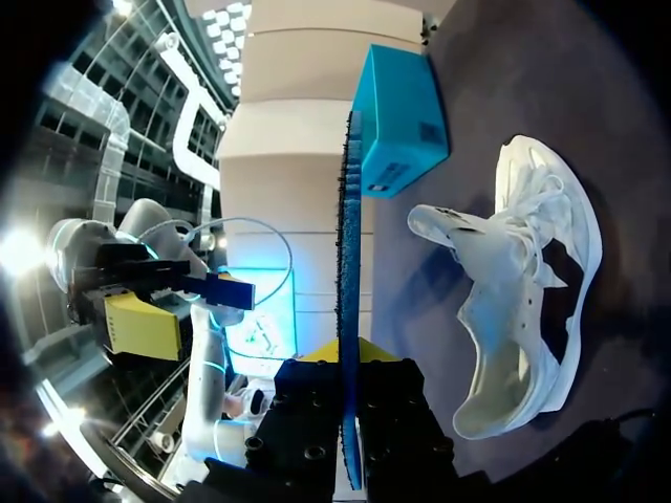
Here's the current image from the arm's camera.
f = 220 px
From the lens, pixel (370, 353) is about 0.094 m away.
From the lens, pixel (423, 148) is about 0.342 m away.
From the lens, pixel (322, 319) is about 2.089 m away.
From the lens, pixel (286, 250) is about 1.926 m away.
